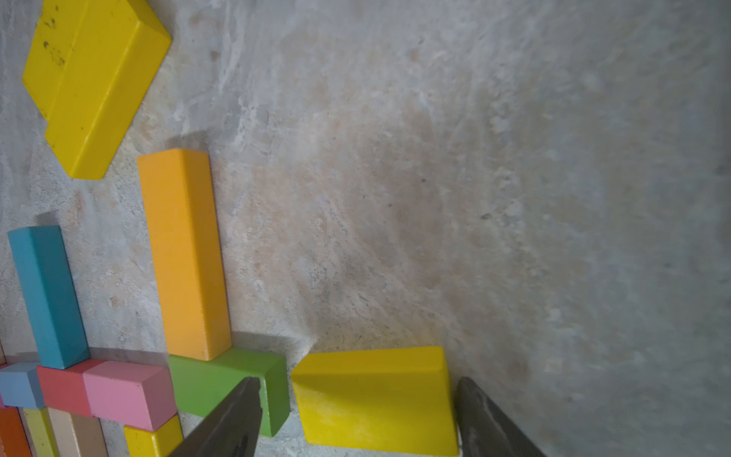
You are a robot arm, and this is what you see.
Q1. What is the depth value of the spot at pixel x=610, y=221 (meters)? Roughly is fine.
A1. 0.07 meters

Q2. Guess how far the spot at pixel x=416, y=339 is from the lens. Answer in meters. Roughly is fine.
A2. 0.10 meters

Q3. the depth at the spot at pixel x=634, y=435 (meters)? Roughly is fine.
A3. 0.08 meters

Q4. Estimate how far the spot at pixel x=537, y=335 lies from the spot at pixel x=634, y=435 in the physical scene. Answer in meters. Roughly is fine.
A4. 0.04 meters

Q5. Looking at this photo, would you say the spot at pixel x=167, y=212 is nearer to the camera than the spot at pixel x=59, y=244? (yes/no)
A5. yes

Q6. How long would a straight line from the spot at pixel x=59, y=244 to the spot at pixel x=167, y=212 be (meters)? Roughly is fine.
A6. 0.13 meters

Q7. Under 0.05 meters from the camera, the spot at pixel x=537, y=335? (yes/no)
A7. no

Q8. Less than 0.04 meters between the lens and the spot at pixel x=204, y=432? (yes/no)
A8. no

